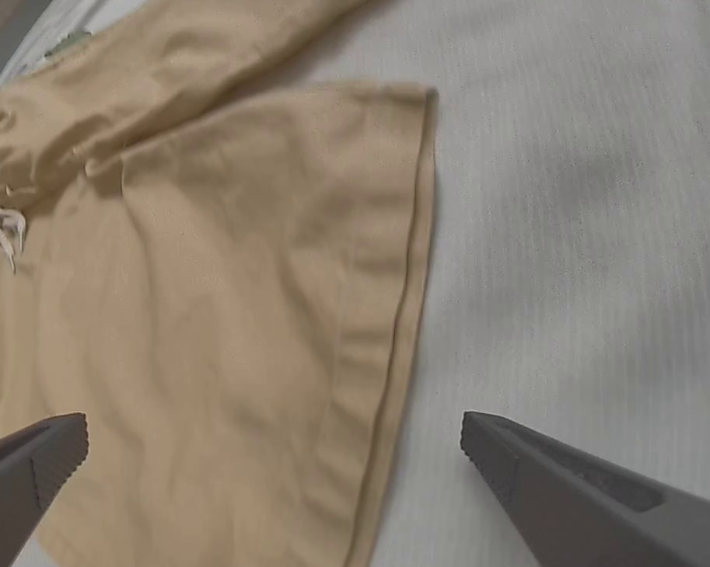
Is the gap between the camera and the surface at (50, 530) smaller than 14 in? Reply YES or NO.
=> YES.
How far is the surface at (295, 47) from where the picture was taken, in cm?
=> 18 cm.
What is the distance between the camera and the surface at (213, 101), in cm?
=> 19 cm.
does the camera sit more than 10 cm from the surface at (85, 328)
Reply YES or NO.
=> YES.
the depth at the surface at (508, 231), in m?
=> 0.12 m.
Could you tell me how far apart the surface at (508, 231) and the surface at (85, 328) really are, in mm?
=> 221 mm.
